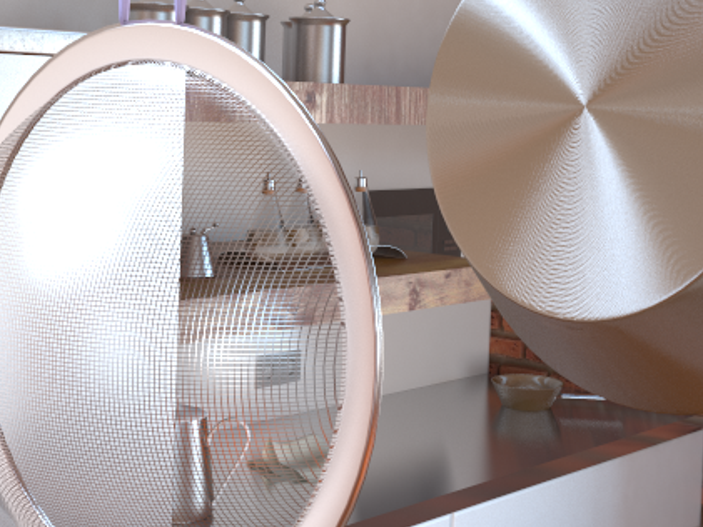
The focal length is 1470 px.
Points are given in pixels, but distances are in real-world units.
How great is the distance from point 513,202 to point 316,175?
13 cm

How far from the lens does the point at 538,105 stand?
1.51 ft

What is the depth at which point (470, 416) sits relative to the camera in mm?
3855

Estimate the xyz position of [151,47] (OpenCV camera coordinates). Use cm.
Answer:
(-9, -9, 64)

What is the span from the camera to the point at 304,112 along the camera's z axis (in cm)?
58

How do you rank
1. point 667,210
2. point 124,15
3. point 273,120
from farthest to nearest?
point 124,15 → point 273,120 → point 667,210

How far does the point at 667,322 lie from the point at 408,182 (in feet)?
11.9

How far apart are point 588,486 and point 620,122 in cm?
321

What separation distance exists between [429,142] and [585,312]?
0.08 meters

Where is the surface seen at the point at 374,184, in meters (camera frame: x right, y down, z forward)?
(0.06, -0.22, 3.95)

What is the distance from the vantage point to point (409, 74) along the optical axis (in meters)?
4.02

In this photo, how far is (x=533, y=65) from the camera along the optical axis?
1.51 ft

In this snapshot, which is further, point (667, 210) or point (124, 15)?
point (124, 15)

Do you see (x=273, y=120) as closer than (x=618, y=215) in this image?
No

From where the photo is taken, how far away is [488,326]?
14.6 feet

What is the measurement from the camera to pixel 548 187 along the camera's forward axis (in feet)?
1.50

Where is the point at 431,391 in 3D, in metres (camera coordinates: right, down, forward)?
(0.23, 0.36, 4.16)

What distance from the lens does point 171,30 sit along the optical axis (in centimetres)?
63

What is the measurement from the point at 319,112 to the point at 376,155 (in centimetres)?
120

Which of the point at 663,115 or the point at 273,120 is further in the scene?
the point at 273,120

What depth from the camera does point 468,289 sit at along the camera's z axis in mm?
3187

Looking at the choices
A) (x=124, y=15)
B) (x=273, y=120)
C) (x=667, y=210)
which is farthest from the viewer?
(x=124, y=15)
